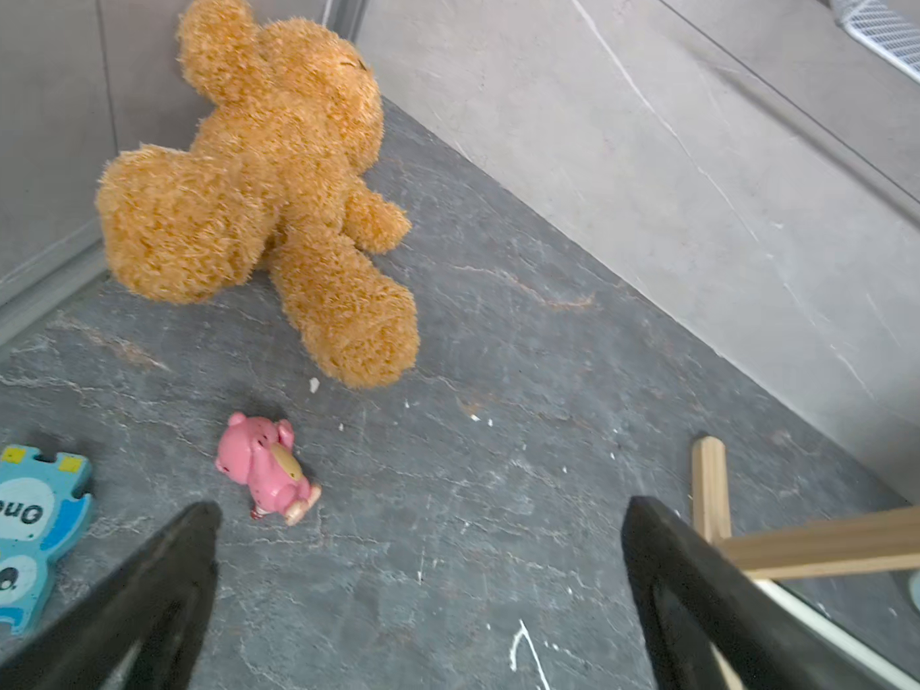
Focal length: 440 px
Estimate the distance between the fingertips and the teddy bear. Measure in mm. 197 mm
